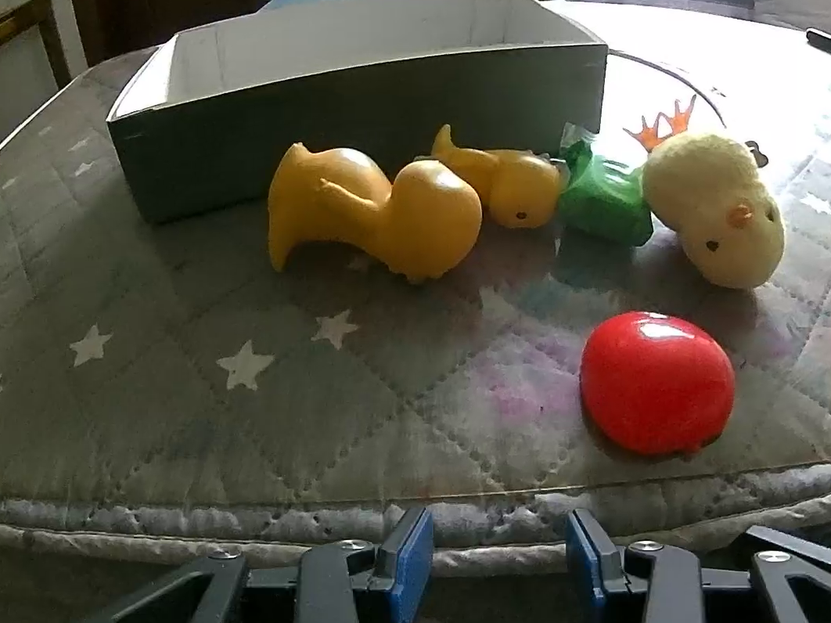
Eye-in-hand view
Operator: With respect to the red ball, does the green toy appear down or up in the frame?
Robot: up
Operator: left or right: which way does the dark open box near (357, 89) go to reach the green toy?
Robot: right
Operator: The yellow plush chick stays put; if you carried the small yellow duck near (509, 183) there, would you move it right or left across the image?
Robot: right
Operator: Is the red ball too wide for the jaws at an opening of 4 inches?
Robot: no
Operator: Does the dark open box near (357, 89) need to move down or up in the image so that it reaches the green toy?
Robot: down
Operator: Direction check: does moving the large yellow duck near (372, 214) to the green toy mean going left or right in the image?
Robot: right
